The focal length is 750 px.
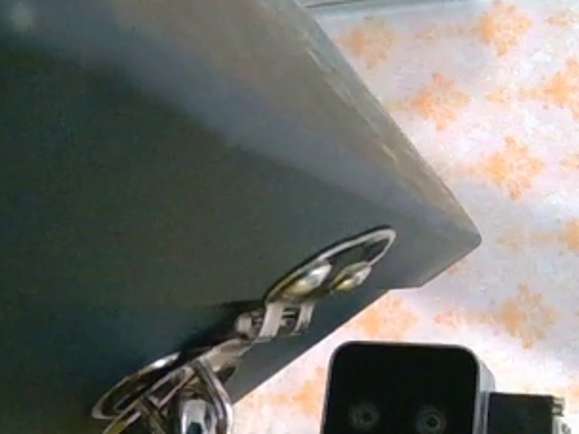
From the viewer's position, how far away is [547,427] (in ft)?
0.636

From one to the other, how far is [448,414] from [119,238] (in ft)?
0.498

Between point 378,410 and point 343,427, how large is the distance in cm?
1.1

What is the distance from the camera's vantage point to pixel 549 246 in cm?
71.4

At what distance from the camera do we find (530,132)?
746 millimetres

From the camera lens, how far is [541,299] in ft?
2.299

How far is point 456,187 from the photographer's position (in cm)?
73.9

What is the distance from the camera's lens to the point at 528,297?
0.703 metres

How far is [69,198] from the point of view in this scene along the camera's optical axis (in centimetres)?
5.8

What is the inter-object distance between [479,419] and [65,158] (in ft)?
0.544

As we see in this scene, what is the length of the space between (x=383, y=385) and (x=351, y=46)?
0.624 m

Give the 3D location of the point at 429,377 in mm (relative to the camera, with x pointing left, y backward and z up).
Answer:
(-37, -203, -44)

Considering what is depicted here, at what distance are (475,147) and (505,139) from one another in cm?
2.9

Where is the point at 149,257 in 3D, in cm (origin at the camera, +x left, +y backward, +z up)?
(1.4, -7.3, -0.4)

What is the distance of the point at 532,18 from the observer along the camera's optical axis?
77.6 cm

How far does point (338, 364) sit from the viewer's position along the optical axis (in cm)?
21.3

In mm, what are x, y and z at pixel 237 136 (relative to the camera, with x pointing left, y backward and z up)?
(5, -67, 7)
